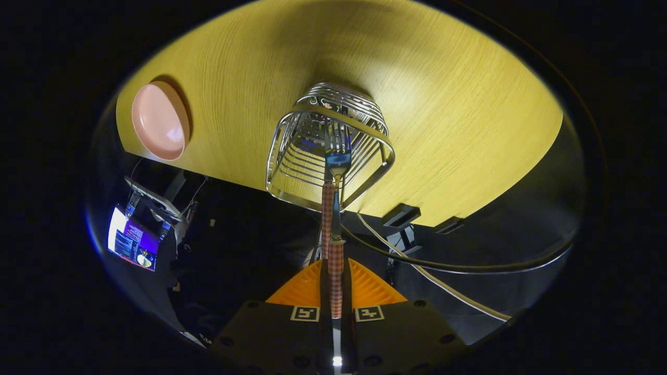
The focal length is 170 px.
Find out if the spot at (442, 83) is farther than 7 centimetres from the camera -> Yep.
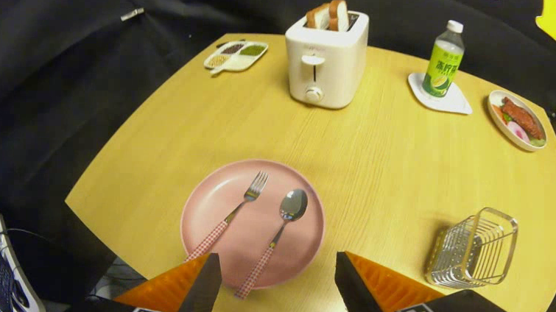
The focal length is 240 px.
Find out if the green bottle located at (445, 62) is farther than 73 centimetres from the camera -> Nope.
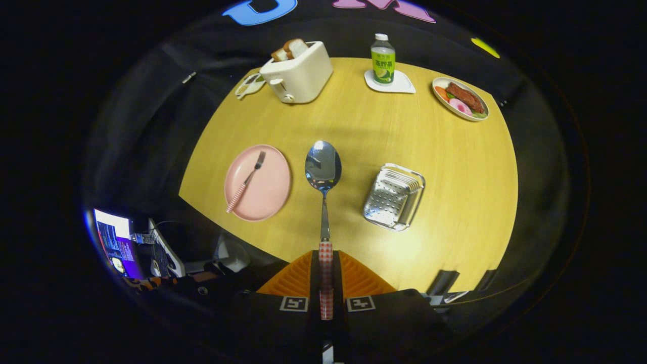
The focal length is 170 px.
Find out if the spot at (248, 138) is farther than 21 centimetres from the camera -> Yep.
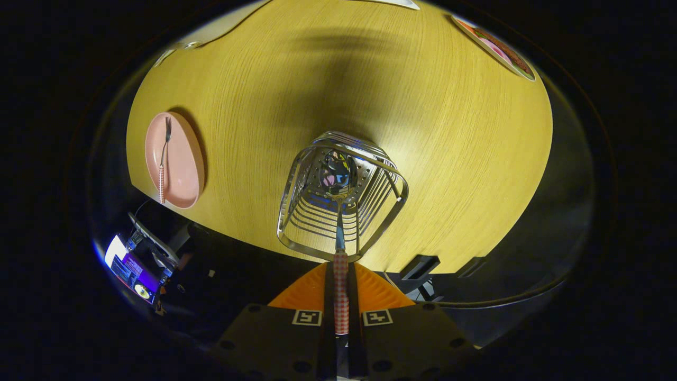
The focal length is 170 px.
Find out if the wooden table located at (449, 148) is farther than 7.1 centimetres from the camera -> Yep.
